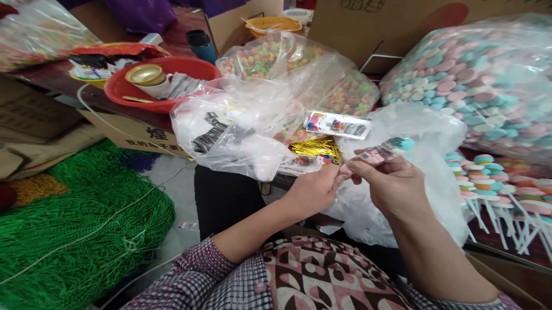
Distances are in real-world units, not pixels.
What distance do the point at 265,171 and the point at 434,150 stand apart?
1.008 ft

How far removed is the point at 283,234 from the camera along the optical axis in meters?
0.386

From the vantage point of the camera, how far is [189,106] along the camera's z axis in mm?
257

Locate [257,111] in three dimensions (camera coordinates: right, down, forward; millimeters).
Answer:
(-40, -136, 319)

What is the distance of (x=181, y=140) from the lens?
0.295 meters

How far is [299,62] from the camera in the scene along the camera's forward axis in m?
0.454

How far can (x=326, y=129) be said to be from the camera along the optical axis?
338 millimetres

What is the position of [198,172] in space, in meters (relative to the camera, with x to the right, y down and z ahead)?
(-0.161, 0.048, 0.287)

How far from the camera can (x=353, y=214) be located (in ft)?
0.934

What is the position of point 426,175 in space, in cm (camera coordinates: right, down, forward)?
(27.2, 4.8, 24.0)

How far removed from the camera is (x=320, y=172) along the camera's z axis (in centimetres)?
20.7

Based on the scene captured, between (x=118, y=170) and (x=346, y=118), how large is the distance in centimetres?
140.2

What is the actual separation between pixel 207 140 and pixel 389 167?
1.084 feet

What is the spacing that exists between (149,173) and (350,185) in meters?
1.284

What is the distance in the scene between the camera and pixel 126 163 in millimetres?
941

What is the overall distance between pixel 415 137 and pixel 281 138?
25.7 centimetres

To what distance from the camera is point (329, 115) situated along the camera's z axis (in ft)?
1.061
